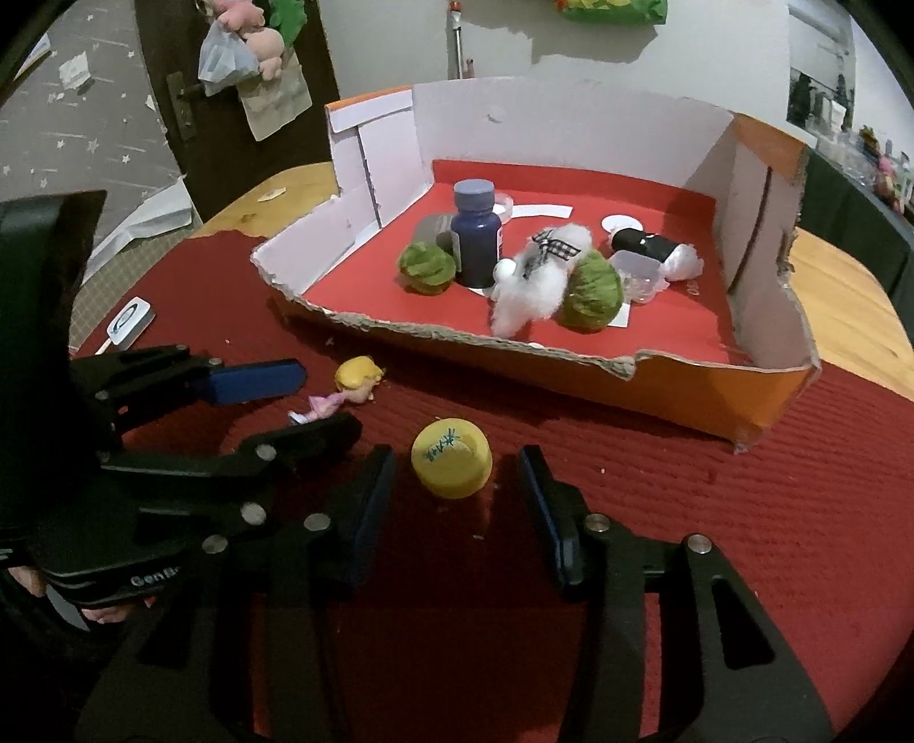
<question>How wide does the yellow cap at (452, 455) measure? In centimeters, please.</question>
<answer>approximately 2.8 centimeters</answer>
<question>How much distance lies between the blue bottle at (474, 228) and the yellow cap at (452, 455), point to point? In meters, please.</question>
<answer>approximately 0.114 meters</answer>
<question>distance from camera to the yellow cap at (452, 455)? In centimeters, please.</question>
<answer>approximately 12.5 centimeters</answer>
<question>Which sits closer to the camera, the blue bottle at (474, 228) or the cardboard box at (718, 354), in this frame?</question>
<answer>the cardboard box</answer>
